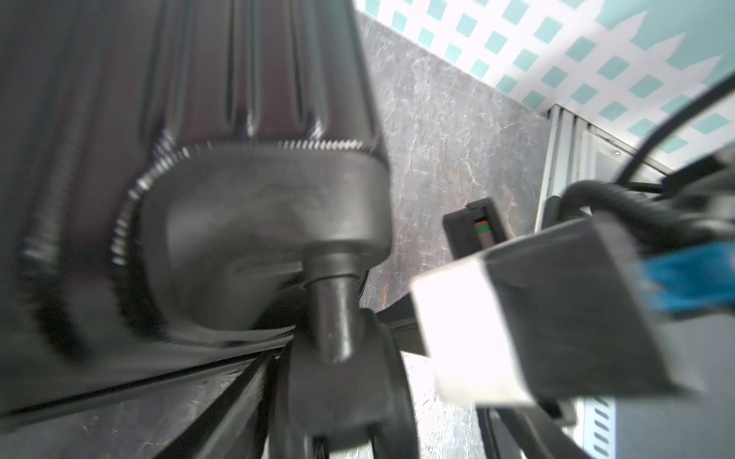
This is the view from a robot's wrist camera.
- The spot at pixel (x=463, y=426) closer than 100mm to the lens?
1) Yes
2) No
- 2)
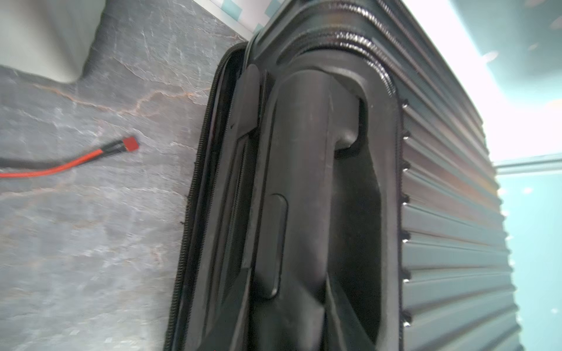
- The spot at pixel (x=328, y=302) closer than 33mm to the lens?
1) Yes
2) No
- 2)
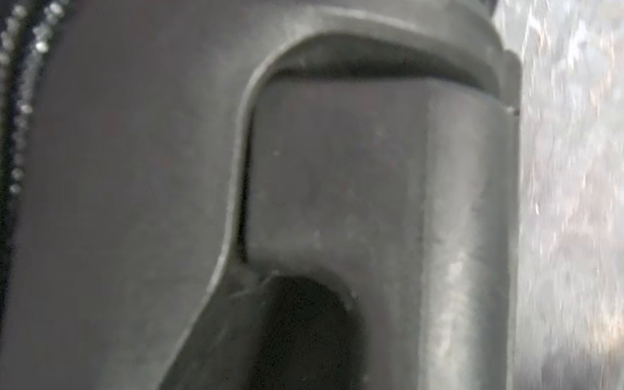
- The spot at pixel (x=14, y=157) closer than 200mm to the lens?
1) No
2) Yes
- 2)
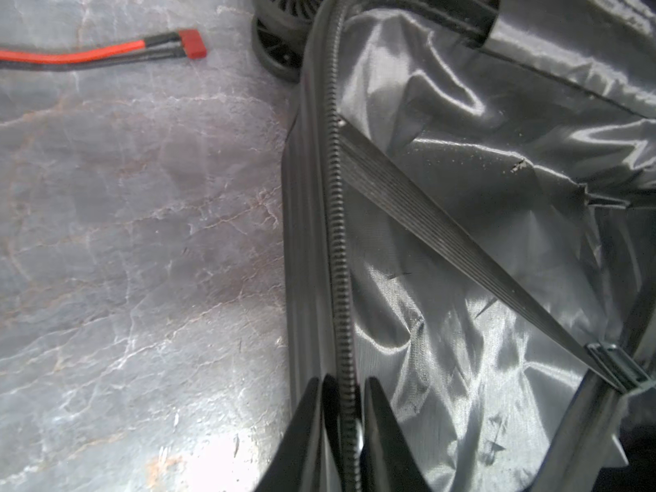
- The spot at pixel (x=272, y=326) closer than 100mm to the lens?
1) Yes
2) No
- 2)
